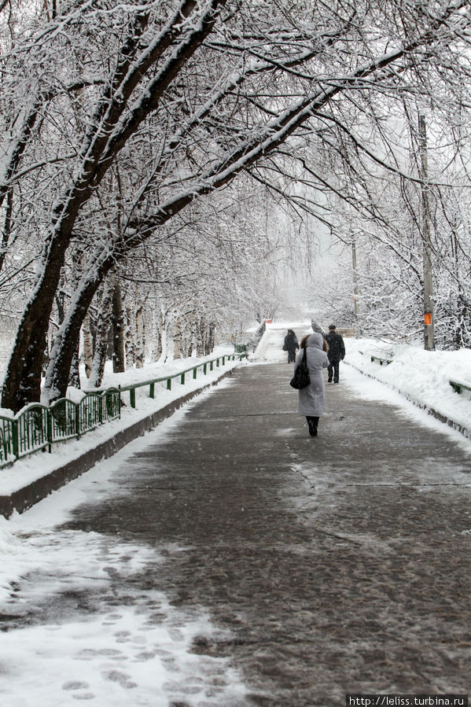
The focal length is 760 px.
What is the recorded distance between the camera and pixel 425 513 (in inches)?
291

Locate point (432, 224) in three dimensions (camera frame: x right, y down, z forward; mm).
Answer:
(3046, -1998, 11742)

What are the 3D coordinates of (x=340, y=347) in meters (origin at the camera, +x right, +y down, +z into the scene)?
(3.43, -0.18, 24.67)

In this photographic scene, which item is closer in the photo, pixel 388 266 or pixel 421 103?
pixel 421 103

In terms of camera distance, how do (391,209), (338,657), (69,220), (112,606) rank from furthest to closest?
(391,209) → (69,220) → (112,606) → (338,657)

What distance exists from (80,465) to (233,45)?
5.69 meters

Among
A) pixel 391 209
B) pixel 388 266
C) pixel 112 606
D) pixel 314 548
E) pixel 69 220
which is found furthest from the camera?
pixel 388 266

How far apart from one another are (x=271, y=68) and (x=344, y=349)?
1479cm

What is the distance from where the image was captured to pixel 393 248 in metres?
12.1

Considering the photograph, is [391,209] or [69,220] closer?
[69,220]

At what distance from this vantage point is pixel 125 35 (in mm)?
9375

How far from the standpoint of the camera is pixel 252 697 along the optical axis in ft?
11.7

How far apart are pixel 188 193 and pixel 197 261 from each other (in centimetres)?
684

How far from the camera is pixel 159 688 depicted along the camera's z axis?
3697 millimetres

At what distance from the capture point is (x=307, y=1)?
31.2 feet

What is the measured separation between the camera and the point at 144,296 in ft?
76.2

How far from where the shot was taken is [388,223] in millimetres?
12070

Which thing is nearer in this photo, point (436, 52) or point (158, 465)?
point (436, 52)

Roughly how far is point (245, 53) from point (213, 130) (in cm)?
362

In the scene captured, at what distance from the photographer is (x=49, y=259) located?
10891mm

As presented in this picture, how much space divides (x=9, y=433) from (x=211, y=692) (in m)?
5.40

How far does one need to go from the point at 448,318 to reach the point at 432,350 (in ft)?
17.7

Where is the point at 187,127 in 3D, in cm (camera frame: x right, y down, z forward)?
(-69, -324, 1088)
